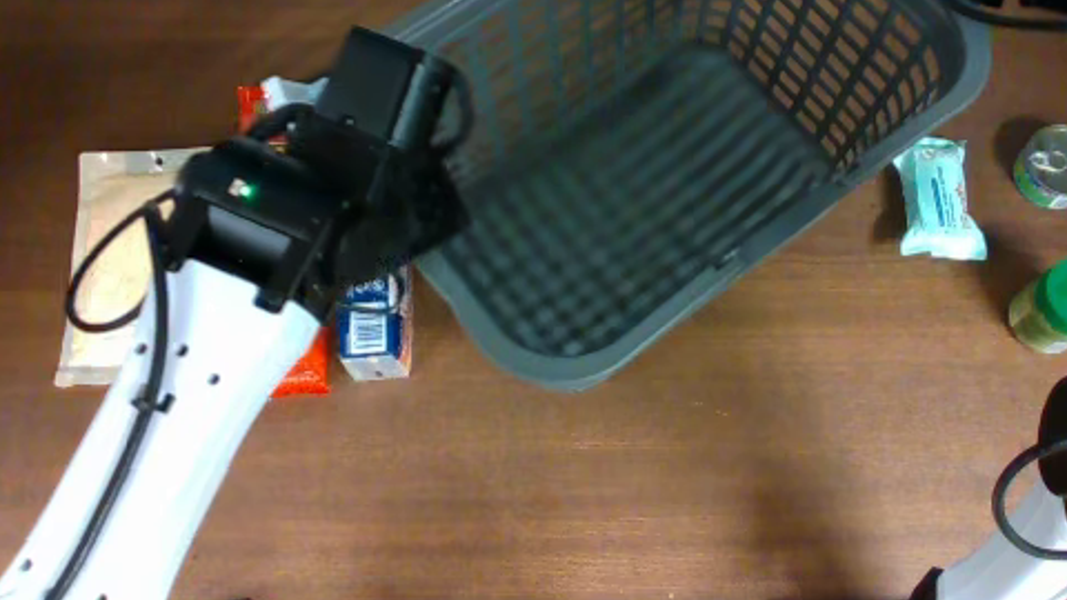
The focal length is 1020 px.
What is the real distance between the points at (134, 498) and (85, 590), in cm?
3.7
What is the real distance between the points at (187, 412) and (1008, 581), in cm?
48.0
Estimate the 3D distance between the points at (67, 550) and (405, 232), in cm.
23.8
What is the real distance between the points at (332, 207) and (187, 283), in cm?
6.7
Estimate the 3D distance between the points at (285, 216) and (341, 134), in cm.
7.3
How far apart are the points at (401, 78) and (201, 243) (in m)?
0.125
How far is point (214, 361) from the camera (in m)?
0.415
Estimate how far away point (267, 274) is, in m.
0.424
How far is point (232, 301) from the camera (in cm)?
42.1
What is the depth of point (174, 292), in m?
0.424
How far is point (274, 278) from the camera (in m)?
0.423
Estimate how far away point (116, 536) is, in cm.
39.4
